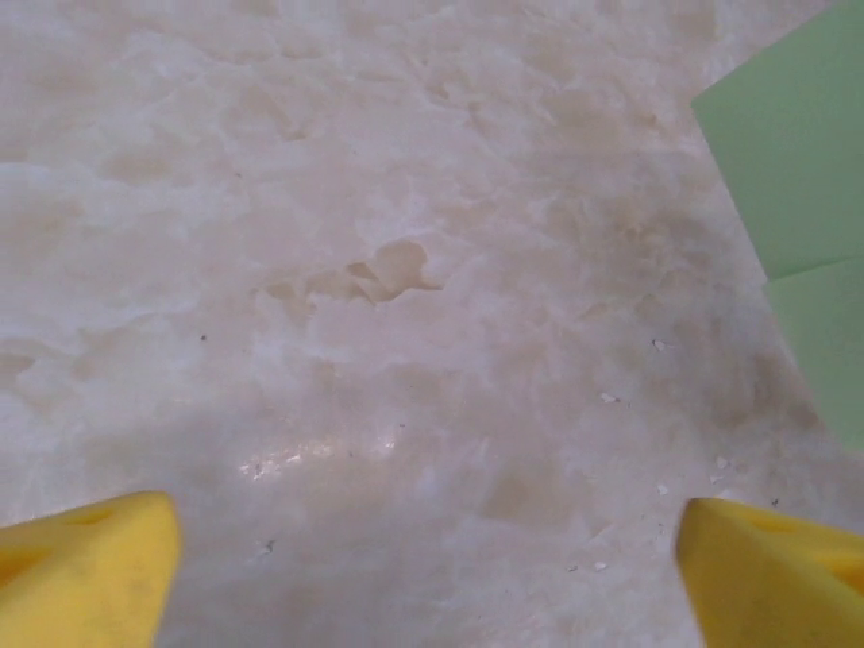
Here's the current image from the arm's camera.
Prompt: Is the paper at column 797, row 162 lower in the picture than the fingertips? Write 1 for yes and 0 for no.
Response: 0

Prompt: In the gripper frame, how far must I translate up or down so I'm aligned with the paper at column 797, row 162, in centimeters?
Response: 3.7 up

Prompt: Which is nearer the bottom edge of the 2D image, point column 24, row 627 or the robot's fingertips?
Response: point column 24, row 627

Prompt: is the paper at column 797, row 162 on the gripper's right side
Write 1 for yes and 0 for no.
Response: 1

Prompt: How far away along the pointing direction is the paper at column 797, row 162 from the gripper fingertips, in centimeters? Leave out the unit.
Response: 16.9

